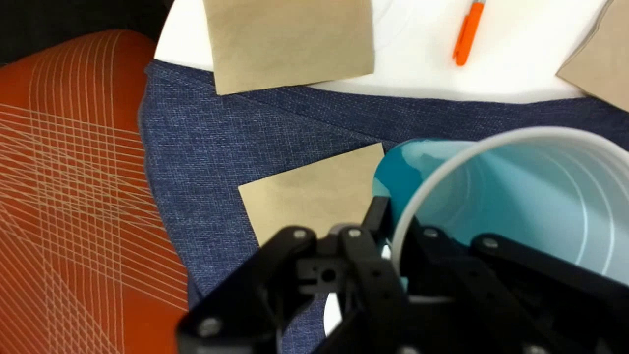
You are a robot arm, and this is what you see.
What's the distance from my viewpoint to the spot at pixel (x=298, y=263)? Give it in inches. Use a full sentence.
The depth of the spot at pixel (x=298, y=263) is 4.4 in.
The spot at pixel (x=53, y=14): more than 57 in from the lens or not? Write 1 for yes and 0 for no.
0
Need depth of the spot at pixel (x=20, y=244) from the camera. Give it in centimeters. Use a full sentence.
The camera sees the spot at pixel (x=20, y=244) at a depth of 68.4 cm.
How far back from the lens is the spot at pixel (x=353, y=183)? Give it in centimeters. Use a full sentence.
In this image, the depth of the spot at pixel (x=353, y=183) is roughly 40.3 cm.
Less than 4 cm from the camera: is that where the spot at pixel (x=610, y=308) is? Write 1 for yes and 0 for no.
0
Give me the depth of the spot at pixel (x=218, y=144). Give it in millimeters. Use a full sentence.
The distance from the camera to the spot at pixel (x=218, y=144) is 391 mm.
